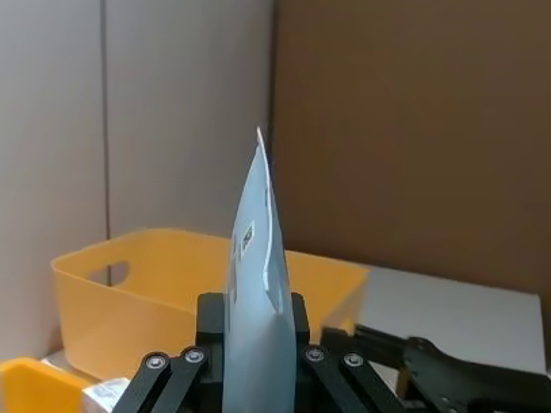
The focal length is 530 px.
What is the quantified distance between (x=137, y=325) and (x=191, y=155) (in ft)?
1.24

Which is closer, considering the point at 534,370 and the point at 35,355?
the point at 35,355

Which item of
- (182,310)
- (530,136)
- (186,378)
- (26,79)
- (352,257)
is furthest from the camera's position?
(352,257)

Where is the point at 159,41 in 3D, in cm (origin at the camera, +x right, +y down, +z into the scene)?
(-15.4, -21.8, 69.5)

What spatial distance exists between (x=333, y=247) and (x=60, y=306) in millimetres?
583

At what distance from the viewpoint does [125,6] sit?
0.62m

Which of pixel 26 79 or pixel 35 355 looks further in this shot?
pixel 35 355

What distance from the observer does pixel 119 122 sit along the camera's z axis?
2.117ft

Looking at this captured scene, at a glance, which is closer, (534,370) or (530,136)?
(534,370)

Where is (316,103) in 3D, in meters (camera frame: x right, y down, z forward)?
(0.071, -0.186, 0.973)

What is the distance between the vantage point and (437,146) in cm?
88.2

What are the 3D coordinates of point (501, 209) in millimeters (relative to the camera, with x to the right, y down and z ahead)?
(349, 4, 854)

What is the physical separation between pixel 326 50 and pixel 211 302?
83.3cm

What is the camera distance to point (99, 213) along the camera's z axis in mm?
633

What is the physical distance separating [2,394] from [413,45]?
763 millimetres

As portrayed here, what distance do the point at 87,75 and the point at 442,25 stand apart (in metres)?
0.55

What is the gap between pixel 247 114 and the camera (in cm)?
95.4

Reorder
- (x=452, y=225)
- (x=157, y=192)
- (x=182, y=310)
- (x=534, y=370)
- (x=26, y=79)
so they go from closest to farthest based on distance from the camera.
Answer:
(x=182, y=310), (x=26, y=79), (x=534, y=370), (x=157, y=192), (x=452, y=225)

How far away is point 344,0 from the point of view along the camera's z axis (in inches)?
35.80

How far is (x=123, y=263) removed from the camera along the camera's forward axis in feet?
2.24

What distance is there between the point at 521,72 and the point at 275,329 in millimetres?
785

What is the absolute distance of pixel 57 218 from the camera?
0.57 m

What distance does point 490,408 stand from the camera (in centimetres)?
32.2
